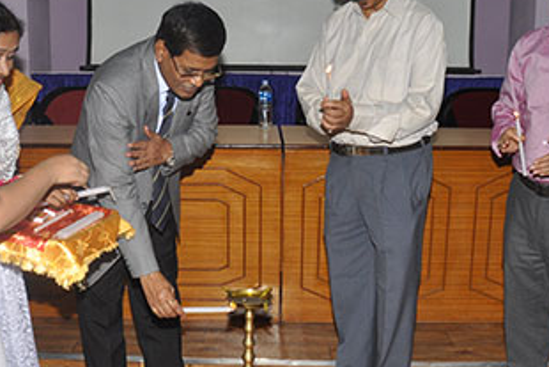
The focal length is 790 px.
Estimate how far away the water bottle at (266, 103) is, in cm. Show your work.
Opposite edges: (264, 79), (266, 127)
Real span ~ 25.7 cm
Apparent span = sqrt((266 - 264)**2 + (127 - 79)**2) = 48 px
Depth = focal length * real span / apparent span = 790 * 25.7 / 48 = 423.0 cm
